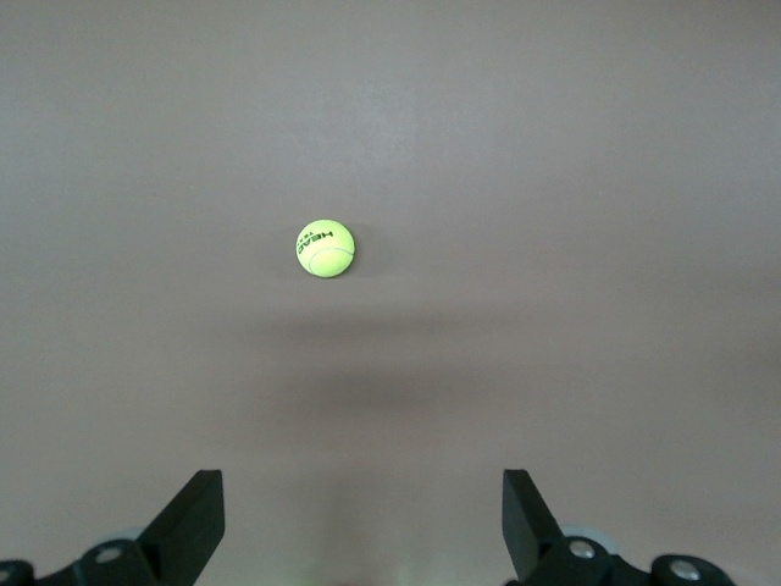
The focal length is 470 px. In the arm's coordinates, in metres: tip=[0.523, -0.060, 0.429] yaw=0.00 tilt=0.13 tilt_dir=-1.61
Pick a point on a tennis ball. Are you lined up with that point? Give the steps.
Tennis ball: pixel (325, 249)
Spot straight below the gripper: (387, 271)
Gap right in the image ≈ -0.067 m
Gap up in the image ≈ 0.036 m
Image right, in the arm's axes = (cos(yaw), sin(yaw)) = (cos(0.00), sin(0.00)) = (1.000, 0.000)
Image up, in the arm's axes = (-sin(yaw), cos(yaw)) = (0.000, 1.000)
Move = gap right × image right + gap up × image up = -0.067 × (1.000, 0.000) + 0.036 × (0.000, 1.000) = (-0.067, 0.036) m
Goal = tip + move = (0.523, -0.060) + (-0.067, 0.036) = (0.456, -0.024) m
Distance to move = √((-0.067)² + 0.036²) = 0.076 m
Lined up (within 0.02 m)? 0.076 ≥ 0.02, so no
